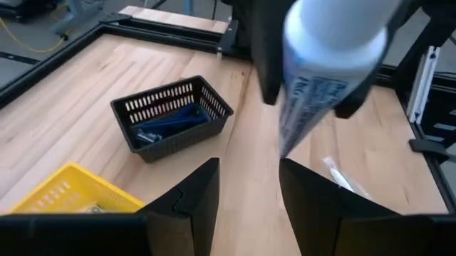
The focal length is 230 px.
If we only count the gripper's forward direction, how far is the black bin at <146, 106> from the fingertips?
Answer: Approx. 10.7 inches.
What translation of the gripper, in its own frame, lands the fingertips on the yellow bin at <73, 190>?
Answer: I'd say 7.8 inches to the left, 4.2 inches down and 5.4 inches forward.
What side-to-side motion aligns the claw with the black bin at <146, 106>?
Answer: 5.8 inches to the left, approximately.
